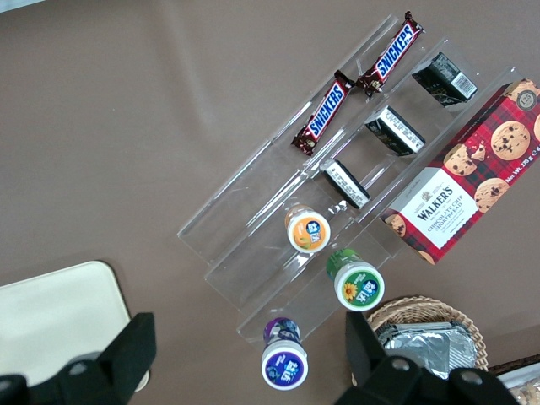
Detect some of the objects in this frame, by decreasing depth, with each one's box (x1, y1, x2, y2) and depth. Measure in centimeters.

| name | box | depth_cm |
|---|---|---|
| clear plastic tray | [179, 15, 520, 346] | 58.7 |
| wicker basket | [368, 296, 488, 371] | 57.3 |
| chocolate candy bar | [292, 71, 355, 156] | 51.4 |
| chocolate candy bar | [356, 12, 424, 97] | 50.7 |
| chocolate candy bar | [321, 159, 370, 209] | 43.6 |
| chocolate candy bar | [365, 106, 425, 156] | 42.6 |
| chocolate candy bar | [413, 52, 477, 106] | 42.5 |
| white jar purple lid | [262, 317, 308, 391] | 40.3 |
| white jar green lid | [327, 249, 385, 311] | 37.5 |

